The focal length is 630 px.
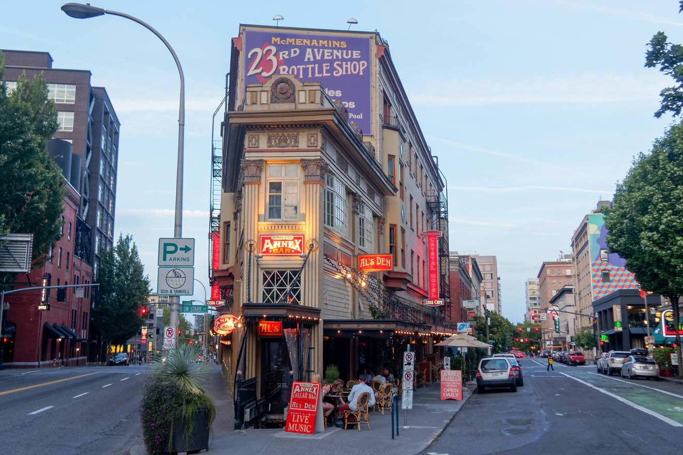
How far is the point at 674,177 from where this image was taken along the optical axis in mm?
31750

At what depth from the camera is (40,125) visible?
118 ft

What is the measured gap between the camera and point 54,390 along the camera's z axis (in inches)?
963

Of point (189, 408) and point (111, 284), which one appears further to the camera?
point (111, 284)

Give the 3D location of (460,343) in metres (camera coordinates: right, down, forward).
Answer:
(5.62, 5.47, 29.83)

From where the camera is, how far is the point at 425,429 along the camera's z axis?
630 inches

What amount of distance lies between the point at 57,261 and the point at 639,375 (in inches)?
1924

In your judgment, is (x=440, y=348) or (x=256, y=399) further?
(x=440, y=348)

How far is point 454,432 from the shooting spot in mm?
15977

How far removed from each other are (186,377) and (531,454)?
695 cm

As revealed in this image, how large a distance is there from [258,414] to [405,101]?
26.5 meters

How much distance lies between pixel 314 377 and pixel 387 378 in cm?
905

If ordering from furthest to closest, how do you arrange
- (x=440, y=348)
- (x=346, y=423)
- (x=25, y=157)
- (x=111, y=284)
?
(x=111, y=284), (x=440, y=348), (x=25, y=157), (x=346, y=423)

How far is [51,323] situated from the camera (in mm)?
56750

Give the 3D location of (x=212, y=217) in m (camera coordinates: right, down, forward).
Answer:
(-9.71, -0.72, 47.38)

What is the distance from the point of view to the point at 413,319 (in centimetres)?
3519

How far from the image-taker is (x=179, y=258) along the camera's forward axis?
43.0 feet

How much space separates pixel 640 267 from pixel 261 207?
26.4 metres

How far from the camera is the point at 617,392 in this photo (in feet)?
87.8

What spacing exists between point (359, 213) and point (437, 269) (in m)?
20.1

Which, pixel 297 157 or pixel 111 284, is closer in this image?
pixel 297 157

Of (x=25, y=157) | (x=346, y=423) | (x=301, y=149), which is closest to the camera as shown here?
(x=346, y=423)

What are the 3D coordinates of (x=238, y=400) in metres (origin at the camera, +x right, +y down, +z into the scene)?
(-2.61, 4.39, 16.00)
